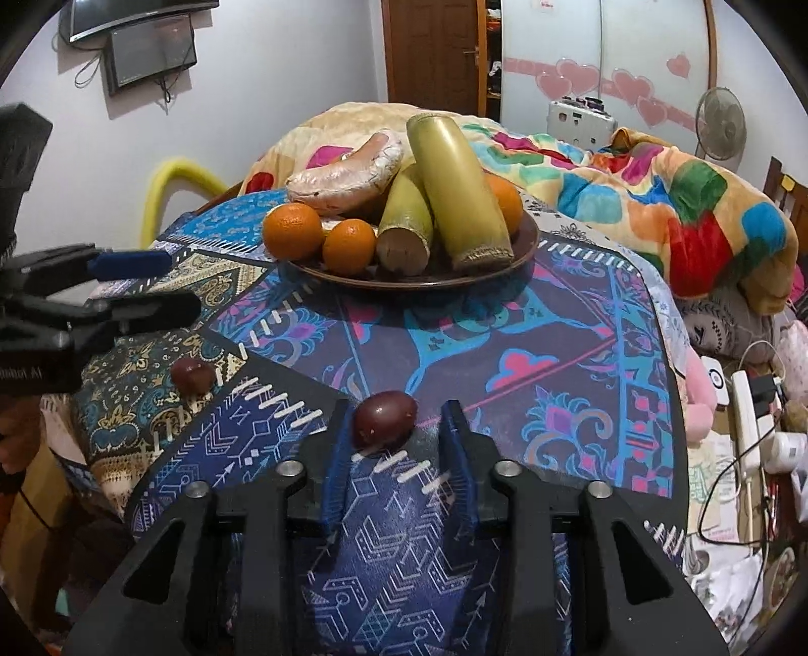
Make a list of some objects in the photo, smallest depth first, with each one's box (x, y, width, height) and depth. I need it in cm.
green bamboo-like stalk: [407, 114, 107, 157], 15.1 cm
orange fruit: [262, 203, 62, 57], 16.2 cm
green bamboo-like stalk: [376, 163, 57, 113], 16.2 cm
orange fruit: [323, 218, 53, 58], 16.3 cm
brown plate: [287, 212, 253, 79], 17.4 cm
orange fruit: [486, 172, 37, 64], 18.8 cm
yellow foam tube: [140, 157, 88, 91], 95.5 cm

